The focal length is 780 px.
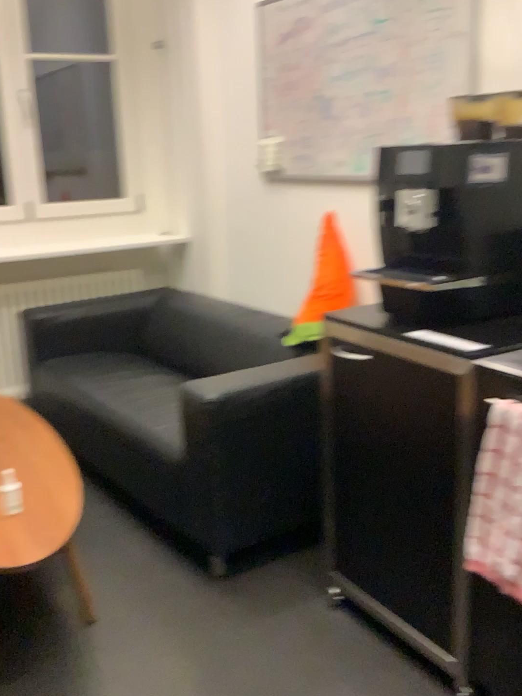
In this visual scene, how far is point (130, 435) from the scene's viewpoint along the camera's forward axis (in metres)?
2.61

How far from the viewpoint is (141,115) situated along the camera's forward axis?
13.3 ft

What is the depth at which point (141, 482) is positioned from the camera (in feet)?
9.55

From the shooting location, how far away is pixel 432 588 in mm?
1974

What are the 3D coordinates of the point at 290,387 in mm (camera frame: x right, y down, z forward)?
(86, 118, 2305)

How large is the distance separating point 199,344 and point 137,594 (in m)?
1.23

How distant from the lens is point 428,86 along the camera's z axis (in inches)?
97.2

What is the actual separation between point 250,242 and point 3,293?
4.19ft

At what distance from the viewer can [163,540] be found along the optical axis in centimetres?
279

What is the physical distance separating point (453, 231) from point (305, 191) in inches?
53.7

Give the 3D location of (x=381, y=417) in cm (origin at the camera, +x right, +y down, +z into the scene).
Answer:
(32, 18, 208)

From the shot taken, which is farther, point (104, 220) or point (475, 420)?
point (104, 220)

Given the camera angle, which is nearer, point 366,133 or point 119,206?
point 366,133

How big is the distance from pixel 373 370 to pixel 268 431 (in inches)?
17.1

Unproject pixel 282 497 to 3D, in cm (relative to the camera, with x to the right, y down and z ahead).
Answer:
(7, 47, 248)

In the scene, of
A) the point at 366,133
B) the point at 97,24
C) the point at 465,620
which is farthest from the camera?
the point at 97,24

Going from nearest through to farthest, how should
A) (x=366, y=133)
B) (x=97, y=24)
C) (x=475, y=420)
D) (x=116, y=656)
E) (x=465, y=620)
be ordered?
(x=475, y=420)
(x=465, y=620)
(x=116, y=656)
(x=366, y=133)
(x=97, y=24)

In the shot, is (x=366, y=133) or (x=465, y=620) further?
(x=366, y=133)

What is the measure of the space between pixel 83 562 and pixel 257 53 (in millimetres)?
2116

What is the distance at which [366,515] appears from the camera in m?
2.17

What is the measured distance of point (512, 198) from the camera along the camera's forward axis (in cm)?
206

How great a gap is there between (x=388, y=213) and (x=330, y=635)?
119 centimetres

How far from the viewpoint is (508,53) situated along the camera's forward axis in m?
2.21
